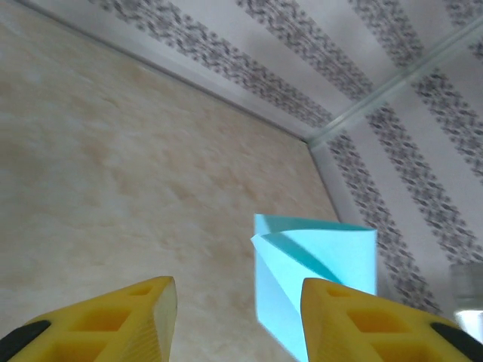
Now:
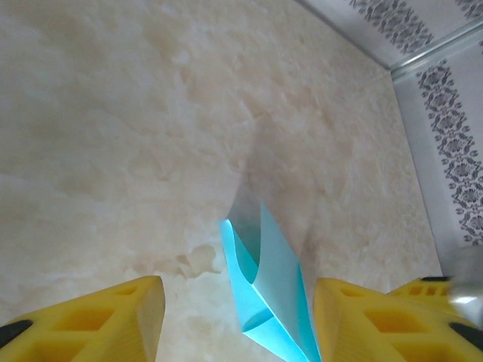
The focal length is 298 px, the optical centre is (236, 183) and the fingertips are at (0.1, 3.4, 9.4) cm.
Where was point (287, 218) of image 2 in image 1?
[216, 282]
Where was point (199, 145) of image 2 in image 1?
[130, 231]
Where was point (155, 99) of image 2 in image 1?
[90, 197]
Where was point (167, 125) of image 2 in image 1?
[101, 218]
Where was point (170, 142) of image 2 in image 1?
[104, 231]
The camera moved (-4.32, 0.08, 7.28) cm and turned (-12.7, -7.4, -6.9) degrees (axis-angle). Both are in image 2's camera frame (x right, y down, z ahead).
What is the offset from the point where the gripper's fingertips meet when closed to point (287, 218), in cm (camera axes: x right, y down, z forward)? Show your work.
Same point in image 1: (216, 282)
Lens distortion: small
Corrected for the turn = (216, 282) rotated by (12.7, 7.4, 6.9) degrees = (247, 212)
Shift in x = 247 - 287 = -40 px
Pixels from centre = 247 - 236 = 11 px
Depth = (focal length * move right - pixels from centre * move ahead) / shift = (298 * (-4.32) - 11 * 7.28) / (-40) = (-1287.36 - 80.08) / (-40) = -1367.44 / (-40) = 34.2 cm
Right of the camera = (x - centre x) * depth / focal length = (287 - 236) * 34.2 / 298 = 5.9 cm
Down from the camera = (y - centre y) * depth / focal length = (218 - 183) * 34.2 / 298 = 4.0 cm
From the fingertips = (right, down, depth) - fingertips = (5.9, 4.0, 34.2) - (0.1, 3.4, 9.4) = (5.8, 0.6, 24.8) cm
Would the fingertips close on that exact spot? no
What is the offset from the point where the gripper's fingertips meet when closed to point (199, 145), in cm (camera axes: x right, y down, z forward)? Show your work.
Same point in image 1: (130, 231)
Lens distortion: small
Corrected for the turn = (130, 231) rotated by (12.7, 7.4, 6.9) degrees = (171, 154)
Shift in x = 171 - 199 = -28 px
Pixels from centre = 171 - 236 = -65 px
Depth = (focal length * move right - pixels from centre * move ahead) / shift = (298 * (-4.32) - (-65) * 7.28) / (-28) = (-1287.36 - (-473.2)) / (-28) = -814.16 / (-28) = 29.1 cm
Right of the camera = (x - centre x) * depth / focal length = (199 - 236) * 29.1 / 298 = -3.6 cm
Down from the camera = (y - centre y) * depth / focal length = (145 - 183) * 29.1 / 298 = -3.7 cm
From the fingertips = (right, down, depth) - fingertips = (-3.6, -3.7, 29.1) - (0.1, 3.4, 9.4) = (-3.7, -7.1, 19.7) cm
Would the fingertips close on that exact spot? no
